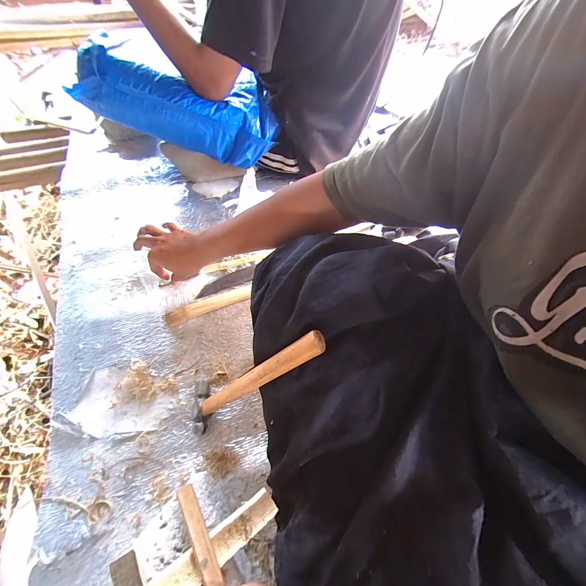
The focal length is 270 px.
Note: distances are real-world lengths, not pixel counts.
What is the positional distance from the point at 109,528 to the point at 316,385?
1.113 ft

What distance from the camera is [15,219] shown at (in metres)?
1.23

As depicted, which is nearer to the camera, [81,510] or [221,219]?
[81,510]

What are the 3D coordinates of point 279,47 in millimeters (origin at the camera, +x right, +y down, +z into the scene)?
(-24, -441, 491)

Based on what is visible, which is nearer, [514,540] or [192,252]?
[514,540]

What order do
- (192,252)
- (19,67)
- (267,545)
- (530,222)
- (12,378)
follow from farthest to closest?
(19,67)
(12,378)
(192,252)
(267,545)
(530,222)

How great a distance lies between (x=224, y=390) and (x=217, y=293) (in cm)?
21.0

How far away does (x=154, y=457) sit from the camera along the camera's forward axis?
40.1cm

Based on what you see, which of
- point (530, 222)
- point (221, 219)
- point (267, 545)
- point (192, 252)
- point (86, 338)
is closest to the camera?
point (530, 222)

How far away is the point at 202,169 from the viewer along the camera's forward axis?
68.0 cm

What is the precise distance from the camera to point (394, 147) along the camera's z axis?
270 millimetres

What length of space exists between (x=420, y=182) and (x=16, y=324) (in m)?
1.35

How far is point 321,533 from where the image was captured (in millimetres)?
290

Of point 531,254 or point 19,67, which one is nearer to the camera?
point 531,254

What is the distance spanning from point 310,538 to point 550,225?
0.37 m

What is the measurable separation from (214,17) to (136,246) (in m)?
0.40

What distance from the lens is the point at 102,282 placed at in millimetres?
547

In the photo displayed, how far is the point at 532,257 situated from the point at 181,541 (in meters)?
0.41

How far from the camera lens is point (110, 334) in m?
0.49

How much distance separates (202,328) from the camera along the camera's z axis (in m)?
0.50

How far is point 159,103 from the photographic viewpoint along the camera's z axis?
1.699 feet

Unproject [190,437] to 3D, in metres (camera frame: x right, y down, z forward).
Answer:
(-0.155, 0.220, 0.416)

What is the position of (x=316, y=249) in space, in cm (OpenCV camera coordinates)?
(2.6, -4.9, 30.8)
